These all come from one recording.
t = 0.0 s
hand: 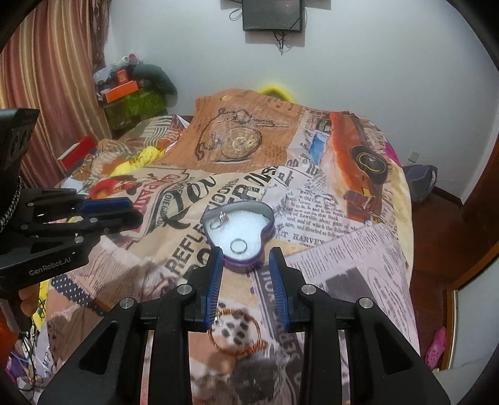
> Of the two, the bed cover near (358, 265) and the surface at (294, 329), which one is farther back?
The bed cover near (358, 265)
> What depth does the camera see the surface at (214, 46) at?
107.2 cm
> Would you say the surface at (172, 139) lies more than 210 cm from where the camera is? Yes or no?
No
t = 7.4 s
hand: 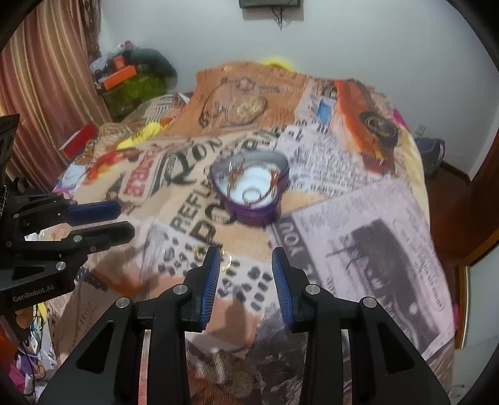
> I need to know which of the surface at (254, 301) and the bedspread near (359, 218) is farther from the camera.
The bedspread near (359, 218)
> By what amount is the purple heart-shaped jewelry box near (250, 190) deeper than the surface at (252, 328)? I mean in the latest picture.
8.5 cm
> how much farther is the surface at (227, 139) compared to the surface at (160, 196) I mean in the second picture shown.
11.5 cm
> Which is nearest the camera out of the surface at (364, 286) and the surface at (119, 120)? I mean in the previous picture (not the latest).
The surface at (364, 286)
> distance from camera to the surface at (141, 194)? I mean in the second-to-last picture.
35.5 cm
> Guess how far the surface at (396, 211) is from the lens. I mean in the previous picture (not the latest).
41.6 cm
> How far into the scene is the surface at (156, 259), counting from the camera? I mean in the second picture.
18.6 cm
